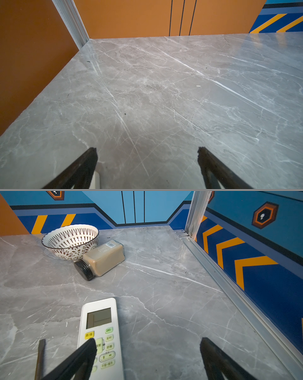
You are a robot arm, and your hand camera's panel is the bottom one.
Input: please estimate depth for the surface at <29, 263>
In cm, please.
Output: 26.5 cm.
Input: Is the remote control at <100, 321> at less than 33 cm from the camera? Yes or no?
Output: Yes.
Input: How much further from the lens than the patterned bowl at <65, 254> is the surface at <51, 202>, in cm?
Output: 10.4 cm.
